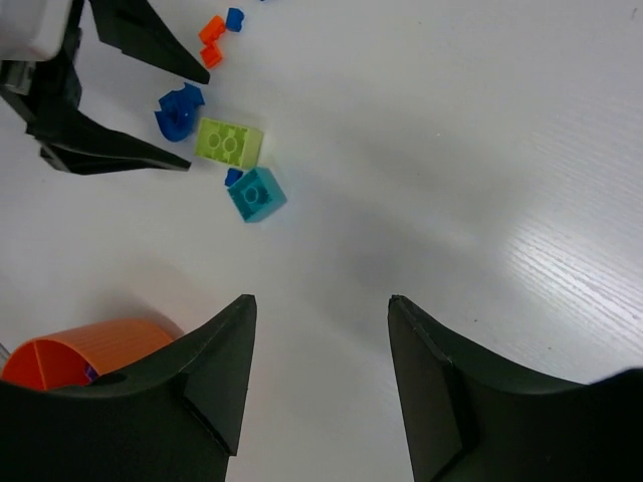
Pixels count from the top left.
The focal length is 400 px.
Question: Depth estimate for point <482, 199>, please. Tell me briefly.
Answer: The camera is 26.2cm from point <482, 199>.

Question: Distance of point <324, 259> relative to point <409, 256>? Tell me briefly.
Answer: Estimated: 6.6cm.

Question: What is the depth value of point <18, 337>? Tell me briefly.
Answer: That's 45.4cm.

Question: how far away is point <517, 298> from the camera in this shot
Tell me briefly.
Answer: About 25.8cm from the camera.

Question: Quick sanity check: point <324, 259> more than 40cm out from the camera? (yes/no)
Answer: No.

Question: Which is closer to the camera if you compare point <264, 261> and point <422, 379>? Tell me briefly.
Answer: Closer: point <422, 379>

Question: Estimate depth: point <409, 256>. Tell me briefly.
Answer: It's about 28.3cm away.

